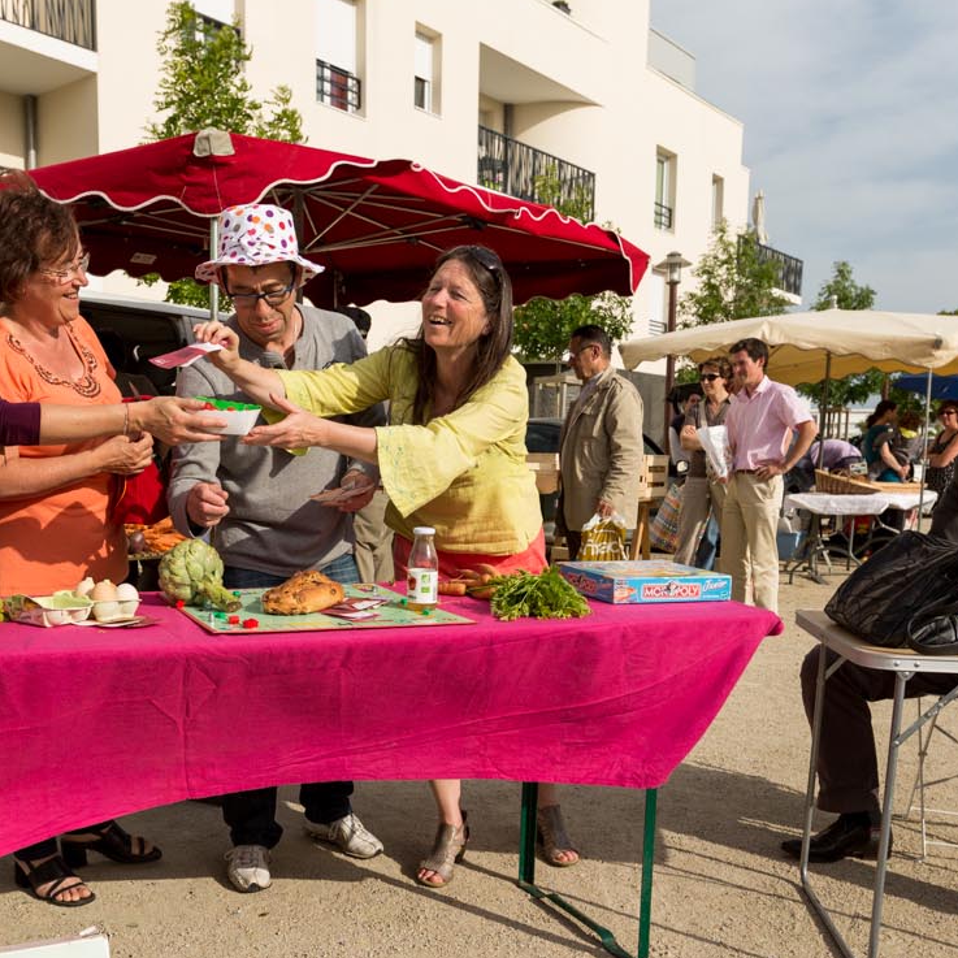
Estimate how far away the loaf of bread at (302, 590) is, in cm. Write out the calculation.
Edges: (261, 600), (343, 589)
Actual size ≈ 21.1 cm
Apparent size = √((343 - 261)² + (600 - 589)²) = 83 px
Focal length ≈ 1080 px
Depth = focal length · actual size / apparent size = 1080 · 21.1 / 83 = 274.6 cm
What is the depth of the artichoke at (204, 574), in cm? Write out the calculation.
Edges: (165, 598), (239, 598)
Actual size ≈ 19.1 cm
Apparent size = 239 - 165 = 74 px
Depth = focal length · actual size / apparent size = 1080 · 19.1 / 74 = 278.8 cm
